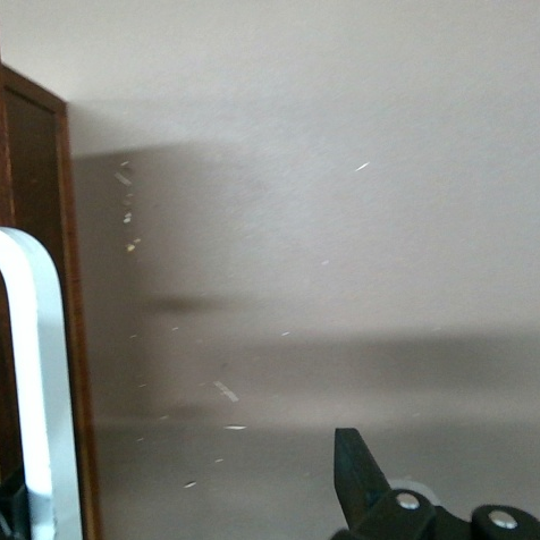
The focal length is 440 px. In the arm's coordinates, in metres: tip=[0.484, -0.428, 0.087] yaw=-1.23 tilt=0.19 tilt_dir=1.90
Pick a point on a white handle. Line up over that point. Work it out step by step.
White handle: at (24, 261)
Going straight down, the gripper lands at: (250, 368)
Error right in the picture ≈ -0.032 m
Error up in the picture ≈ 0.072 m
Picture right, in the arm's axes = (cos(yaw), sin(yaw)) = (cos(-1.23), sin(-1.23)) = (0.334, -0.942)
Picture up, in the arm's axes = (-sin(yaw), cos(yaw)) = (0.942, 0.334)
Move = error right · picture right + error up · picture up = -0.032 · (0.334, -0.942) + 0.072 · (0.942, 0.334) = (0.057, 0.054) m
Target = tip + move = (0.484, -0.428) + (0.057, 0.054) = (0.541, -0.374) m
Distance to move = √(0.057² + 0.054²) = 0.079 m
Already lined up (within 0.02 m)? 0.079 ≥ 0.02, so no
